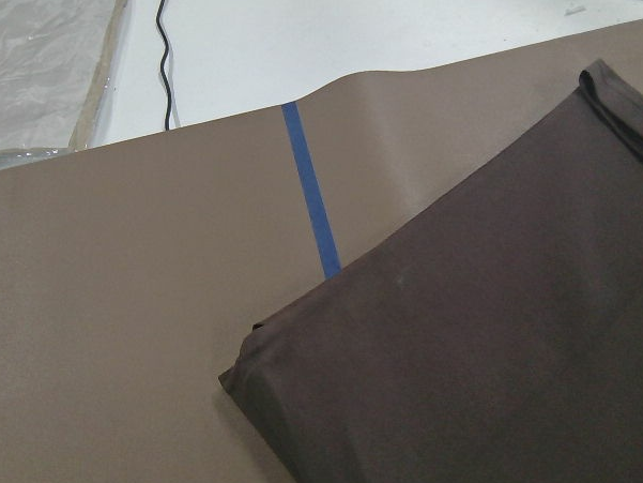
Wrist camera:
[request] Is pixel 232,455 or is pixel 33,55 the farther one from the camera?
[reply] pixel 33,55
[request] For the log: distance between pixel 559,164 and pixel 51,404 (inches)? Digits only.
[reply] 12.4
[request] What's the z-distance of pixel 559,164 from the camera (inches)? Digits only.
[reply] 11.8
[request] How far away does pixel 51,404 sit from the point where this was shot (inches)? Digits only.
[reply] 10.2
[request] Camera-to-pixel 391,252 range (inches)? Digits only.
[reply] 11.0
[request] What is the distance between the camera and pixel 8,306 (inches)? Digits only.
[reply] 11.3
